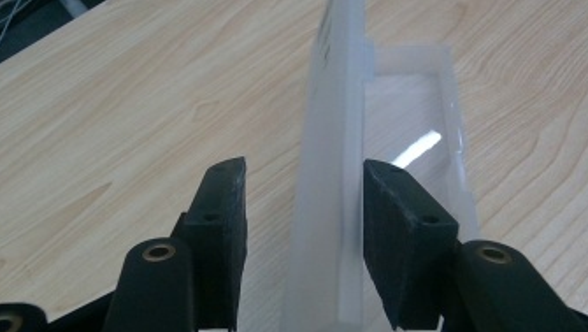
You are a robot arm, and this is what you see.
3D dist point (455,208) to point (251,208): 10.0cm
point (455,208) camera depth: 18.5cm
3D distance between point (9,185) and point (109,23): 16.0cm
sensor-to-point (109,23) distance: 31.8cm
est. distance point (425,313) to point (553,187): 14.4cm
depth reading for point (44,285): 19.2cm
point (425,313) range from camera: 7.7cm
shallower of point (251,208) and point (9,185): point (251,208)
